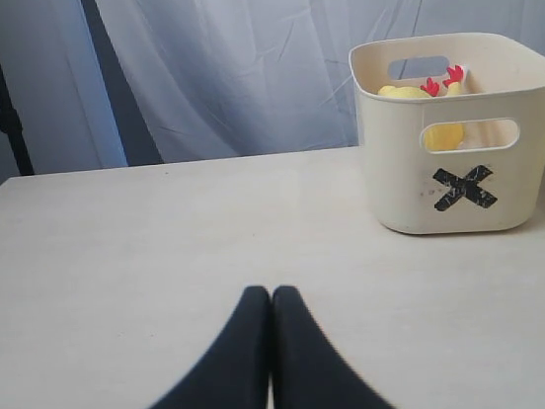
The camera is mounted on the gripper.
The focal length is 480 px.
Looking at point column 443, row 37 and point column 87, row 127, the camera sits closer to point column 443, row 37.
Of point column 345, row 157 and point column 444, row 110, the one in front from the camera's view is point column 444, row 110.
Judging by eye, point column 464, row 7 is 72.5 cm from the camera.
Seen from the camera, point column 121, row 163 lies at a depth of 110.1 cm.
The distance from the camera to point column 300, row 258 comes out to 47.1 cm.
